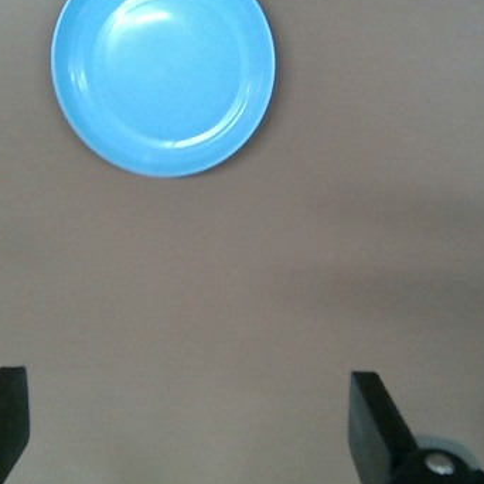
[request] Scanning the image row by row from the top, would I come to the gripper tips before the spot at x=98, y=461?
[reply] Yes.
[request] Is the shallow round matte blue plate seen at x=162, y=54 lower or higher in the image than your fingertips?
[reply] Higher.
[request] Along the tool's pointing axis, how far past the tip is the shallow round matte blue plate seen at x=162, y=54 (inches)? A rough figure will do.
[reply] Approx. 14 inches.
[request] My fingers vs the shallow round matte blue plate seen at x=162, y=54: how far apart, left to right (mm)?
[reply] Left 48 millimetres.
